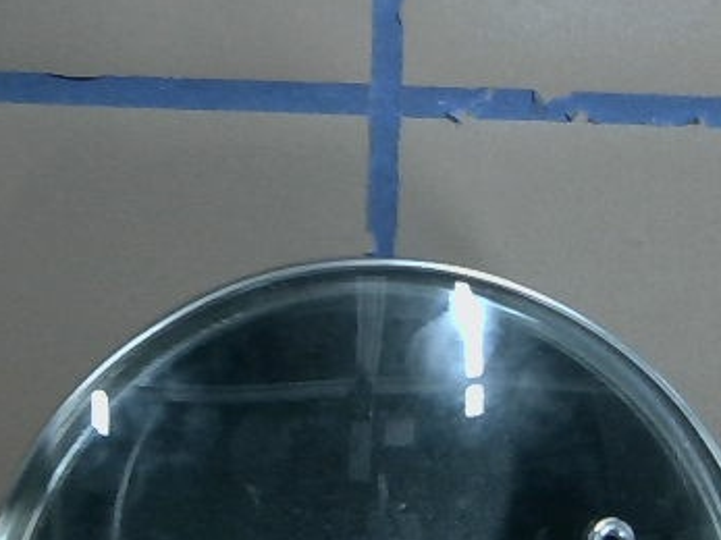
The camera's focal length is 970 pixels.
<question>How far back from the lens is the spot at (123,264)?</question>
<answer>I'd estimate 0.297 metres.</answer>
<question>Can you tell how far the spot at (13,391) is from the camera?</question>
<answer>The camera is 0.295 metres from the spot at (13,391).</answer>
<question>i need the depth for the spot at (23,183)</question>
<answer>Estimated at 0.297 metres.</answer>
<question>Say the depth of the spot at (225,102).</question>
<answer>Around 0.300 metres.</answer>
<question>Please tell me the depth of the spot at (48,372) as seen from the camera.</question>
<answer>Estimated at 0.296 metres.</answer>
